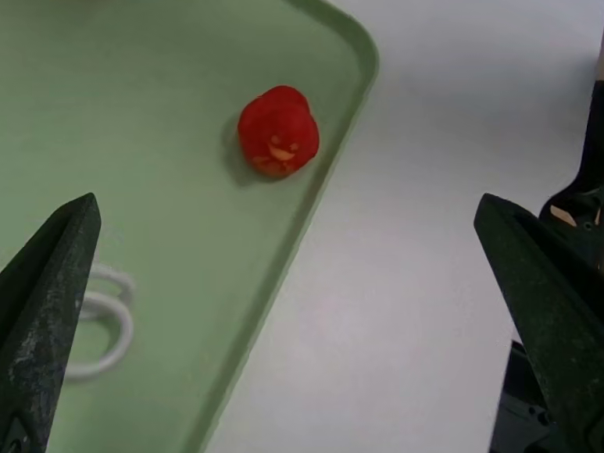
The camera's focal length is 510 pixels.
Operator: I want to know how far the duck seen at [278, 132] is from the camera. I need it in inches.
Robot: about 10.4 in
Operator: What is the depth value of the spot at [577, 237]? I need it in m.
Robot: about 0.469 m
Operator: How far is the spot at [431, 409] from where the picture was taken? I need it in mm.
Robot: about 274 mm
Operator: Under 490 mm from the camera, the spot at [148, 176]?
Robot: yes
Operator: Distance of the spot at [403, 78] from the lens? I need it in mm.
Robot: about 351 mm
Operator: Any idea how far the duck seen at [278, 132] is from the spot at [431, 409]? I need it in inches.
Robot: about 6.5 in
